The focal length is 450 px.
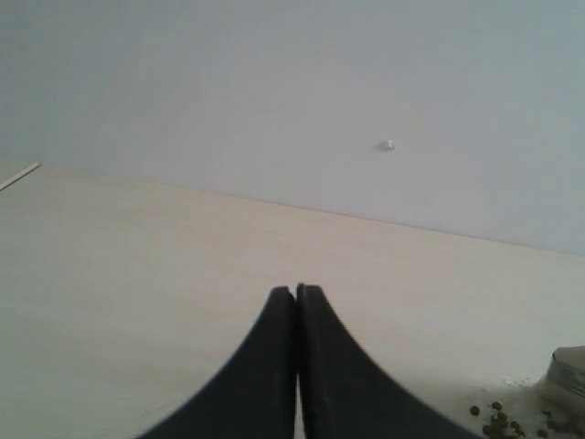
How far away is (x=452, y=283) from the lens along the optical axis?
59.0 centimetres

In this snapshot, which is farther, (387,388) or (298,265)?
(298,265)

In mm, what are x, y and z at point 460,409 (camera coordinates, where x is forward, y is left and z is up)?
(395, -147, -182)

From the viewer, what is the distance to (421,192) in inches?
27.06

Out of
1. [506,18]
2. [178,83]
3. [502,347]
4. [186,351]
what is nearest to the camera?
[186,351]

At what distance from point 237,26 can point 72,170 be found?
34.9 centimetres

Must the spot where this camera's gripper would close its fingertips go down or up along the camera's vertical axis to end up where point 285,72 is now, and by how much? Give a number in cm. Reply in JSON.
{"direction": "up", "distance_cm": 20.3}

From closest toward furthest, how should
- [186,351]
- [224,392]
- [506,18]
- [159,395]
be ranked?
1. [224,392]
2. [159,395]
3. [186,351]
4. [506,18]

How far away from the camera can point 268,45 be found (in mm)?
594

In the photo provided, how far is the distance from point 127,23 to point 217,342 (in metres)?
0.43

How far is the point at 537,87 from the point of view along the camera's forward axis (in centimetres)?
60.0

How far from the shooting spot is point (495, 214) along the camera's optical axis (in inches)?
27.43

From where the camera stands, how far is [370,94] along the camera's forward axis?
2.028ft

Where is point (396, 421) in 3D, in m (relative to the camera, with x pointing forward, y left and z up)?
(0.061, -0.014, -0.030)

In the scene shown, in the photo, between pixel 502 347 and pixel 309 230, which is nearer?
pixel 502 347

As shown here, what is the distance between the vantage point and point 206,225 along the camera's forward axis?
62.1 centimetres

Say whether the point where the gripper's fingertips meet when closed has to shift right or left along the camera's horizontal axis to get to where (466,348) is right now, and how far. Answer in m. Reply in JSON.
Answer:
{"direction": "right", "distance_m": 0.182}

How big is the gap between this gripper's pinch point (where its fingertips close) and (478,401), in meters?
0.36

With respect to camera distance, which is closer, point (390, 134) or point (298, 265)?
point (298, 265)

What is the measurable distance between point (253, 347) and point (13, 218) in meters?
0.58

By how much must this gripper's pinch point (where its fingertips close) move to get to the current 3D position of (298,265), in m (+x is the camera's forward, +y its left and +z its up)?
(0.446, -0.008, -0.052)

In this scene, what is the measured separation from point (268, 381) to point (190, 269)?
463 mm

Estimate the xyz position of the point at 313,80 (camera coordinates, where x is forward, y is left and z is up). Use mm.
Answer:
(614, -30, 161)

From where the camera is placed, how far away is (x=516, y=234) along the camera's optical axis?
71.1 centimetres

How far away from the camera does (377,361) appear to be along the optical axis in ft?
1.42

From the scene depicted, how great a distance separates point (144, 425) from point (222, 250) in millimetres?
259

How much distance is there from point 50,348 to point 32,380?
0.03 metres
